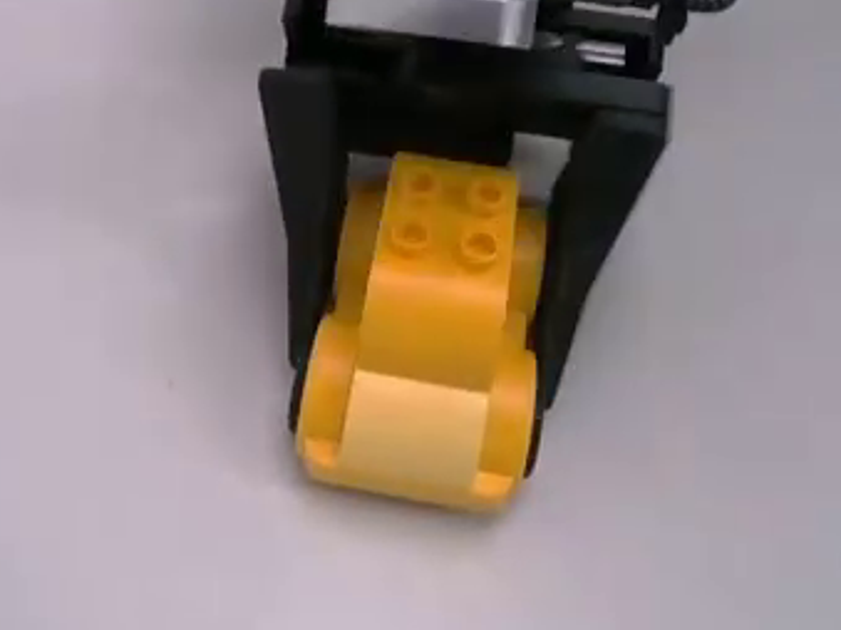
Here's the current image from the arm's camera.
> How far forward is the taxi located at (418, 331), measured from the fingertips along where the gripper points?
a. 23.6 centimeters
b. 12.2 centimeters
b
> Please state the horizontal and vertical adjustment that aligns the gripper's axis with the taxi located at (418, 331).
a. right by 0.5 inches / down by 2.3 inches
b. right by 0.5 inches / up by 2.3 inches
a
